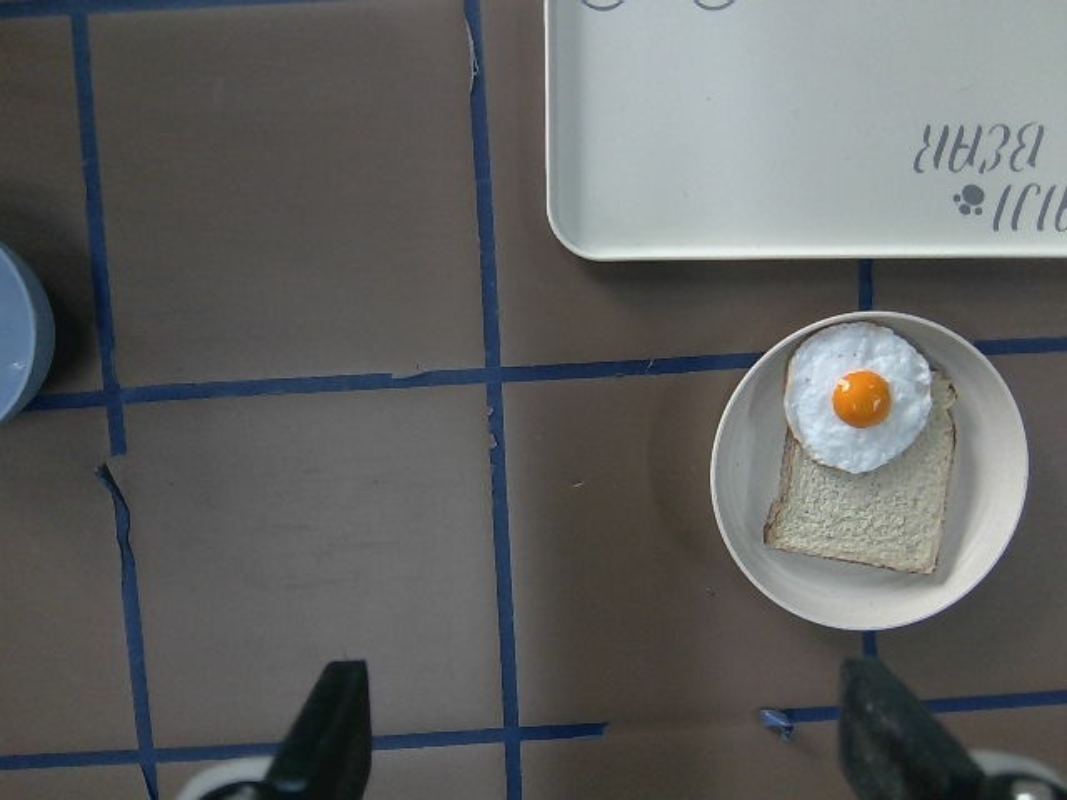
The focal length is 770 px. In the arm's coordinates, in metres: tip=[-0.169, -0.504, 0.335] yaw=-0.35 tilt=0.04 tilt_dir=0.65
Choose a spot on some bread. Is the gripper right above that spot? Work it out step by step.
Bread: pixel (879, 517)
Where the gripper would land: (547, 452)
Offset right in the image ≈ 0.210 m
Offset up in the image ≈ -0.042 m
Image right, in the arm's axes = (cos(yaw), sin(yaw)) = (cos(-0.35), sin(-0.35)) = (0.939, -0.343)
Image up, in the arm's axes = (-sin(yaw), cos(yaw)) = (0.343, 0.939)
Move = offset right · image right + offset up · image up = 0.210 · (0.939, -0.343) + (-0.042) · (0.343, 0.939) = (0.183, -0.111) m
Target = tip + move = (-0.169, -0.504) + (0.183, -0.111) = (0.014, -0.615) m
Distance to move = √(0.183² + (-0.111)²) = 0.214 m
Lined up (within 0.02 m)? 0.214 ≥ 0.02, so no
